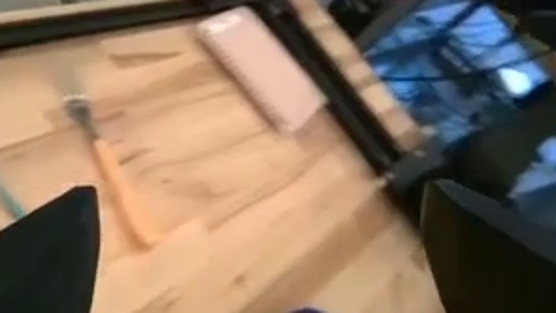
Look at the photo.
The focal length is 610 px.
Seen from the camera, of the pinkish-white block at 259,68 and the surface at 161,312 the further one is the pinkish-white block at 259,68.
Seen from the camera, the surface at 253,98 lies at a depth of 77.9 cm.
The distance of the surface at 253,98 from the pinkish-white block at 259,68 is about 5.0 cm.
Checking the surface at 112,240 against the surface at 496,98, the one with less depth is the surface at 112,240.
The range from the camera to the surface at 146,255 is 54.7 cm.
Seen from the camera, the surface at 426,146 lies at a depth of 96.8 cm.
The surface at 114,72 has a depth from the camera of 64.1 cm.
